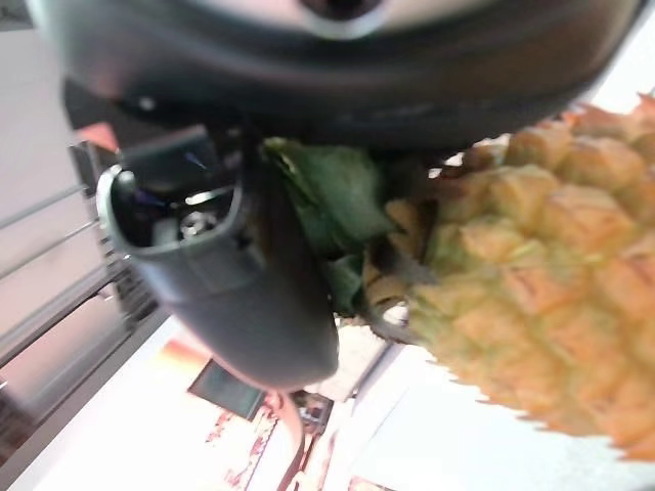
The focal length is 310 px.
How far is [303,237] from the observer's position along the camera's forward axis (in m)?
0.068

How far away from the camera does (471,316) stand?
0.228ft

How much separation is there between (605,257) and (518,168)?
0.024m

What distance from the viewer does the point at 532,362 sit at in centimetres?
6.6

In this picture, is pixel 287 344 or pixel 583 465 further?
pixel 583 465

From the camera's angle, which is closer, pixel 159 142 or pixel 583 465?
pixel 159 142

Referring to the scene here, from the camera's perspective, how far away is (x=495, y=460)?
8.90 inches

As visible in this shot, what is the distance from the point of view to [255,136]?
54 millimetres

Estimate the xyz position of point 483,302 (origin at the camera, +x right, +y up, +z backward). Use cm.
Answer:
(3.5, -1.0, -6.8)

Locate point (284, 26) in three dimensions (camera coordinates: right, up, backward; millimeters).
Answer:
(-5, 29, -40)

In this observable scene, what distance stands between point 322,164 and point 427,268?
0.034 metres

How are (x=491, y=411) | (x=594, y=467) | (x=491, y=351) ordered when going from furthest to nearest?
1. (x=491, y=411)
2. (x=594, y=467)
3. (x=491, y=351)

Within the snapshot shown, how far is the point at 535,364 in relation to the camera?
0.215 feet

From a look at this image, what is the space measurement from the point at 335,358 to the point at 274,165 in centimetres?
5.7

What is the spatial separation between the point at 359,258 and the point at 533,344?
4.2cm

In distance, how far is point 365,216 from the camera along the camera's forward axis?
0.238 ft

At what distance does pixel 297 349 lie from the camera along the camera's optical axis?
0.255 ft
